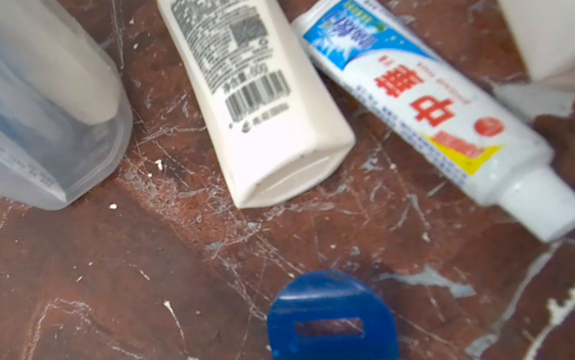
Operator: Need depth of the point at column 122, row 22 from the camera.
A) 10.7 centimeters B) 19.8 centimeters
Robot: B
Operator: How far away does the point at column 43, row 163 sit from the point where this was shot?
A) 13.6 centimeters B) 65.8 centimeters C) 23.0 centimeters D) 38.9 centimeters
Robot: A
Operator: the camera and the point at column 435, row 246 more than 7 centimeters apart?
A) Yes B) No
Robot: A
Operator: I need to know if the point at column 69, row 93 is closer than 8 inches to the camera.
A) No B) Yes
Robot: B
